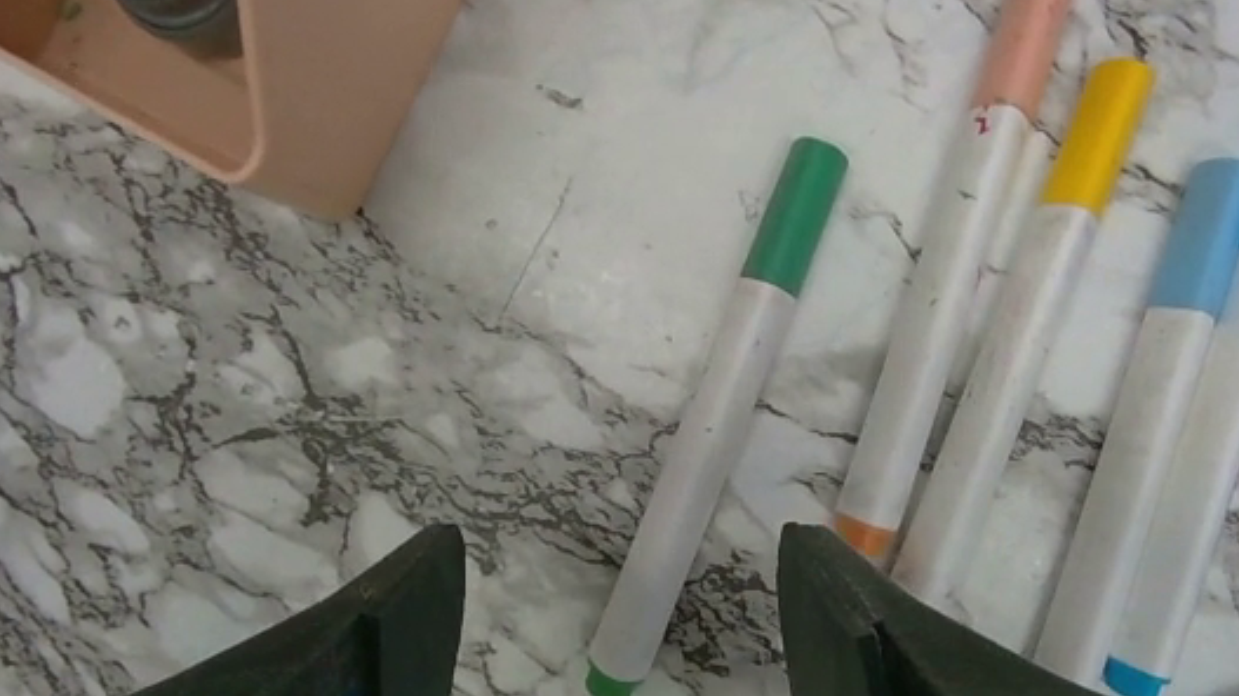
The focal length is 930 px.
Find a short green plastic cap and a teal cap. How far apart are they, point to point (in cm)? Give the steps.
Short green plastic cap: pixel (607, 692), depth ~ 19.4 cm
Teal cap: pixel (791, 229), depth ~ 18.7 cm
Offset in the image plane ~ 10.2 cm
Depth offset = 19.4 - 18.7 = 0.7 cm
Total distance = sqrt(offset in the image plane**2 + depth offset**2) = sqrt(10.2**2 + 0.7**2) = 10.2 cm
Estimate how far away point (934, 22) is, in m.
0.190
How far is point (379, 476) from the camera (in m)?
0.205
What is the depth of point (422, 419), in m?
0.203
